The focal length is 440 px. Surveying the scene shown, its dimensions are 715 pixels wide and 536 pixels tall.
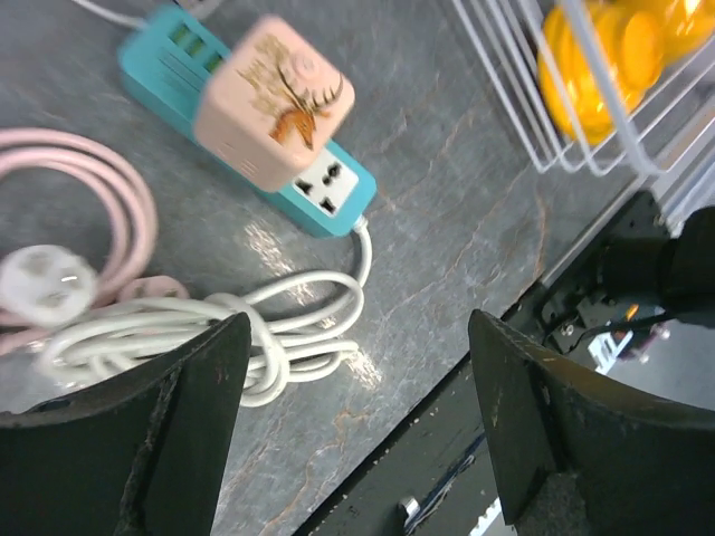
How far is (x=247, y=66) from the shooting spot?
0.193 meters

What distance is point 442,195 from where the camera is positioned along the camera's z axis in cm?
35.0

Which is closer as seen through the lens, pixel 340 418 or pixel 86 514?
pixel 86 514

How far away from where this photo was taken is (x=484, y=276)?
370mm

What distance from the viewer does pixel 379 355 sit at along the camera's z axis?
32.8 centimetres

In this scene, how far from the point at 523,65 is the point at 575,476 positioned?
383 millimetres

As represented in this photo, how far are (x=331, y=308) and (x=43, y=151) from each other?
18.5cm

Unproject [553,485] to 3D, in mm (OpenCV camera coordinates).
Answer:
(37, 42, 84)

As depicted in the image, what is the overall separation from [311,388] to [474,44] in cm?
30.4

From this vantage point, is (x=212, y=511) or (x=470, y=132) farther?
(x=470, y=132)

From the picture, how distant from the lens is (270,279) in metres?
0.292

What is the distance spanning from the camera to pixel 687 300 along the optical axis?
326 millimetres

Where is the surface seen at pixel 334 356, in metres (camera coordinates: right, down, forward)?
(-0.020, 0.059, 0.297)

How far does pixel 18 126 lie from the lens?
0.231 metres

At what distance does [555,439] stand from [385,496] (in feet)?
0.936

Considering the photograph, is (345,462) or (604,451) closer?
(604,451)

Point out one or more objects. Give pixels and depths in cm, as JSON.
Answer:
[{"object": "teal power strip", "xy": [326, 191], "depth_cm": 27.5}, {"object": "plug", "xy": [274, 101], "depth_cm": 19.8}]

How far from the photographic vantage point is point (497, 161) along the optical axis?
37.4cm
